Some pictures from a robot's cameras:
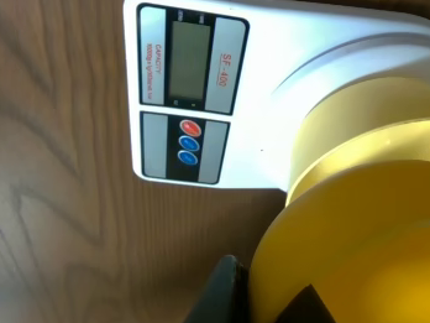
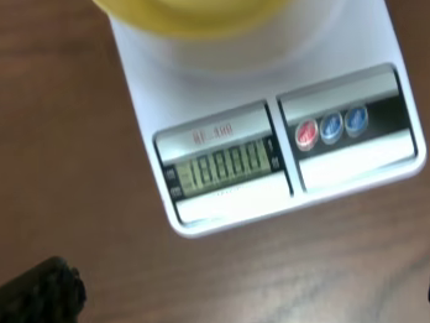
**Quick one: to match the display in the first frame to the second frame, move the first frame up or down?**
Down.

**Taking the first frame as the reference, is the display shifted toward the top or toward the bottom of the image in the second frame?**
Toward the bottom.

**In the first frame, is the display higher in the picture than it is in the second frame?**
Yes.

